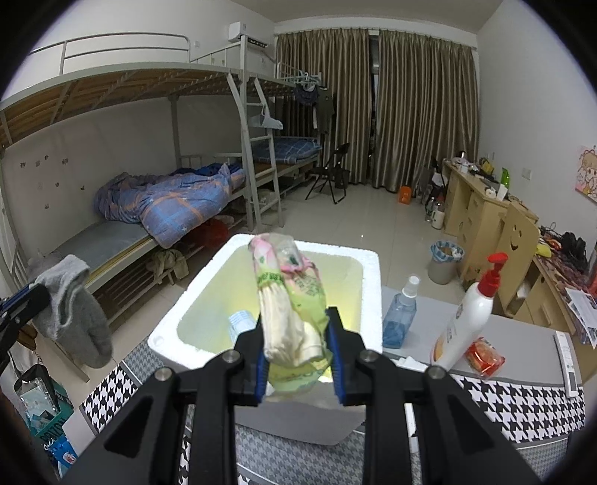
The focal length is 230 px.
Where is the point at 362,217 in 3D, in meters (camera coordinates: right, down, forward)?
(0.716, -0.419, 2.505)

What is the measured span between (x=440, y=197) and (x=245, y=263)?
2.902m

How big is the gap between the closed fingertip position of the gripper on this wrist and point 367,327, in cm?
6.4

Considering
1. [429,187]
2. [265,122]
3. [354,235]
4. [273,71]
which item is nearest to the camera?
[265,122]

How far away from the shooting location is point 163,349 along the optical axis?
13.8cm

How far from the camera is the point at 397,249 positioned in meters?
1.952

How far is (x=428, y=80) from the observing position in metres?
2.210

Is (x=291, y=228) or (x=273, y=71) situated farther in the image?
(x=273, y=71)

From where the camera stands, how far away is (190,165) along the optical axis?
2.142 m

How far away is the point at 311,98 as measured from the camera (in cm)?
231.6

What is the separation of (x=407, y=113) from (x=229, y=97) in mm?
2559

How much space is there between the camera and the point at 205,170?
181.4 centimetres

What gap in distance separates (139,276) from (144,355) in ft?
4.847

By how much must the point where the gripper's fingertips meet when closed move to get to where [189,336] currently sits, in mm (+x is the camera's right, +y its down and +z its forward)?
(-95, 34, 42)

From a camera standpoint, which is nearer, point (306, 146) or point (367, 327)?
point (367, 327)

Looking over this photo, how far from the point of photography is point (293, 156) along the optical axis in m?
2.892

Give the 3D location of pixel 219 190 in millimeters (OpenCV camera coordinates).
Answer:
(-522, -419, 1391)

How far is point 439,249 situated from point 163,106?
113.57 inches

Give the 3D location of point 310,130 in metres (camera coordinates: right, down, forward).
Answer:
(0.188, -2.042, 3.381)

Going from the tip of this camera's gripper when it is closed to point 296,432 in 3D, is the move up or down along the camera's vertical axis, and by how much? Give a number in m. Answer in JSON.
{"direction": "down", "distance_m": 0.135}

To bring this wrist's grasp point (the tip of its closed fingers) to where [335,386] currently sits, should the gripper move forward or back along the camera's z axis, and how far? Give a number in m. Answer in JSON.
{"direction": "back", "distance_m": 0.054}

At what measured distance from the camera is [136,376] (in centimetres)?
24.8

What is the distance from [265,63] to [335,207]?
2.776m

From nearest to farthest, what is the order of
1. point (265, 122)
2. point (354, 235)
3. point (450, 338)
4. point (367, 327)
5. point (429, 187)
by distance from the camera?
point (367, 327)
point (450, 338)
point (265, 122)
point (354, 235)
point (429, 187)

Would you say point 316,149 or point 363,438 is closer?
point 363,438

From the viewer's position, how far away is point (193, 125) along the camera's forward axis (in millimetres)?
2168

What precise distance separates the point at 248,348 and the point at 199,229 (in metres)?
1.829
